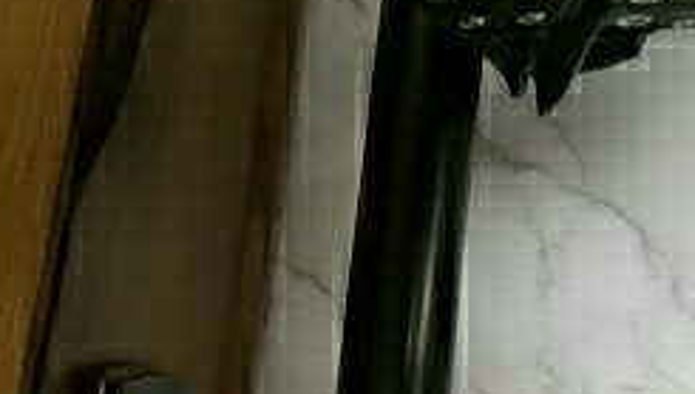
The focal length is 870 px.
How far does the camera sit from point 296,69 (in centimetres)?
25.9

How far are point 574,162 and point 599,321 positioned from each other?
1.74 inches

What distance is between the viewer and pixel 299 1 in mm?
259

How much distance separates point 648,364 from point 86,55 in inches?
6.45

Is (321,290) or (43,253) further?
(321,290)

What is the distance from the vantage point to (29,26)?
13.4 centimetres

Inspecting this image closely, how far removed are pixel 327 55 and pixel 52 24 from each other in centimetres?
13.2

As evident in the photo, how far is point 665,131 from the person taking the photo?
0.790 ft

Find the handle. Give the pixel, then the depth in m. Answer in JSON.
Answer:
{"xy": [409, 239], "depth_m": 0.134}

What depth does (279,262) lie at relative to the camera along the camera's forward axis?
0.25 meters

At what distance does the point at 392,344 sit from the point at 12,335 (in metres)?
0.05

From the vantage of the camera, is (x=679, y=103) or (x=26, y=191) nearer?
(x=26, y=191)

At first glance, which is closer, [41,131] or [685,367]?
[41,131]

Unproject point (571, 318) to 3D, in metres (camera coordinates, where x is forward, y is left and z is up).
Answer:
(0.232, -0.060, -0.033)

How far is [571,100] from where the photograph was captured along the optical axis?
246 millimetres

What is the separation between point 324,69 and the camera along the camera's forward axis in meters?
0.26

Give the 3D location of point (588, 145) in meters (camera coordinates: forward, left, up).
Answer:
(0.243, -0.067, 0.014)

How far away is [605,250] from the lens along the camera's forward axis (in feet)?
0.77
